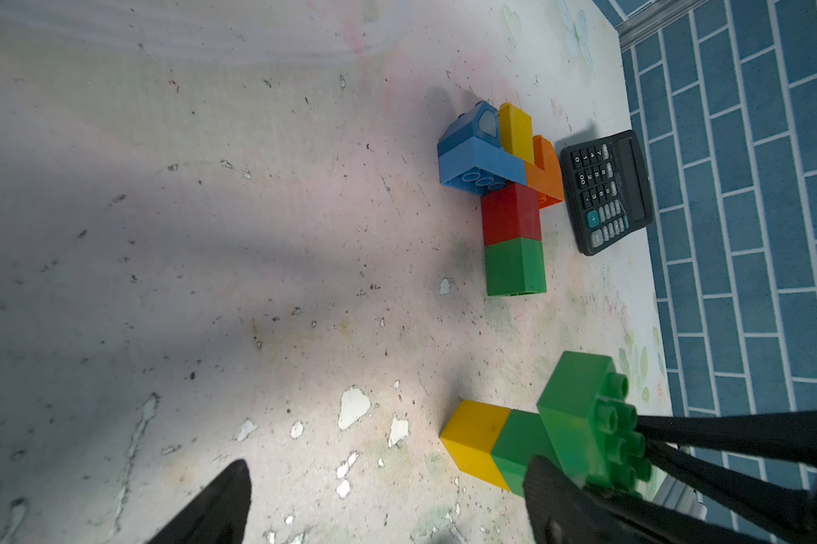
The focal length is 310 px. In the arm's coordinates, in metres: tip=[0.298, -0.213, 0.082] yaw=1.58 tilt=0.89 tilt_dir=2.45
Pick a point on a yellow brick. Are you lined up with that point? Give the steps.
Yellow brick: at (471, 432)
Spot straight below the gripper: (295, 418)
Error right in the picture ≈ 0.099 m
Error up in the picture ≈ -0.017 m
Picture right, in the arm's axes = (cos(yaw), sin(yaw)) = (cos(1.58), sin(1.58)) = (-0.009, 1.000)
Picture up, in the arm's axes = (-sin(yaw), cos(yaw)) = (-1.000, -0.009)
Move = error right × picture right + error up × picture up = 0.099 × (-0.009, 1.000) + (-0.017) × (-1.000, -0.009) = (0.016, 0.099) m
Target = tip + move = (0.298, -0.213) + (0.016, 0.099) = (0.314, -0.114) m
Distance to move = √(0.016² + 0.099²) = 0.100 m
Lined up (within 0.02 m)? 0.100 ≥ 0.02, so no
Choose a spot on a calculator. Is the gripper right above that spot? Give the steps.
Calculator: at (602, 165)
Spot straight below the gripper: (295, 418)
Error right in the picture ≈ 0.354 m
Error up in the picture ≈ 0.227 m
Picture right, in the arm's axes = (cos(yaw), sin(yaw)) = (cos(1.58), sin(1.58)) = (-0.009, 1.000)
Picture up, in the arm's axes = (-sin(yaw), cos(yaw)) = (-1.000, -0.009)
Move = error right × picture right + error up × picture up = 0.354 × (-0.009, 1.000) + 0.227 × (-1.000, -0.009) = (-0.230, 0.352) m
Target = tip + move = (0.298, -0.213) + (-0.230, 0.352) = (0.068, 0.139) m
Distance to move = √((-0.230)² + 0.352²) = 0.420 m
Lined up (within 0.02 m)? 0.420 ≥ 0.02, so no
